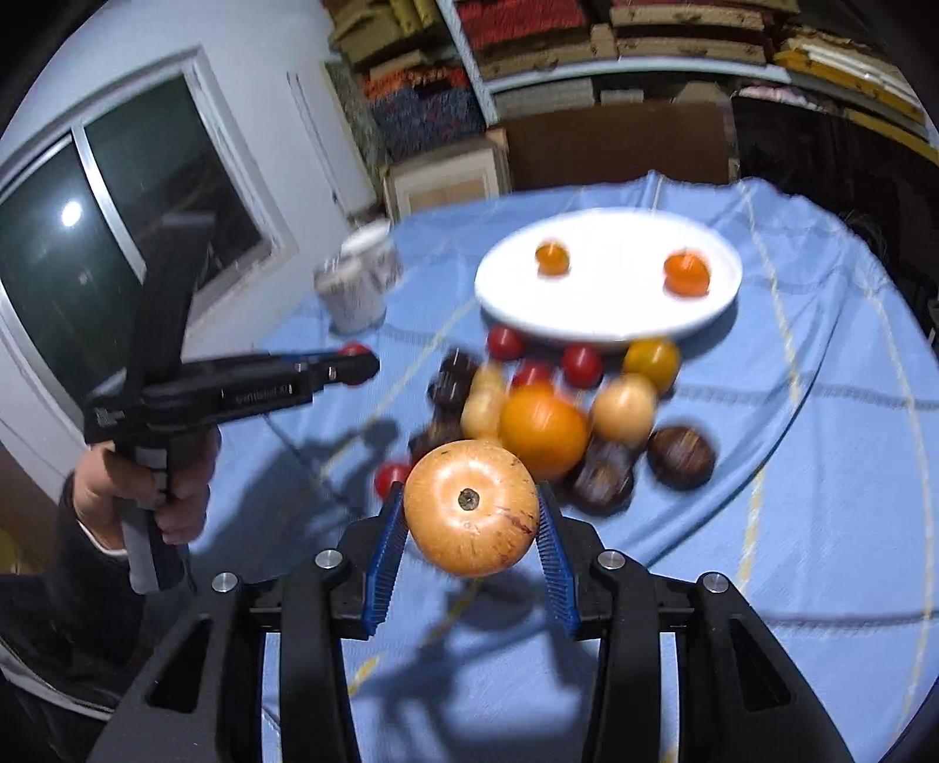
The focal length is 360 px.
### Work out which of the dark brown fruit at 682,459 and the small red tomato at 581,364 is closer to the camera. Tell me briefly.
That's the dark brown fruit.

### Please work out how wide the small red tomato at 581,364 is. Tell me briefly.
About 28 mm across.

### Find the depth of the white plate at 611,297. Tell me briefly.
I'd say 302 mm.

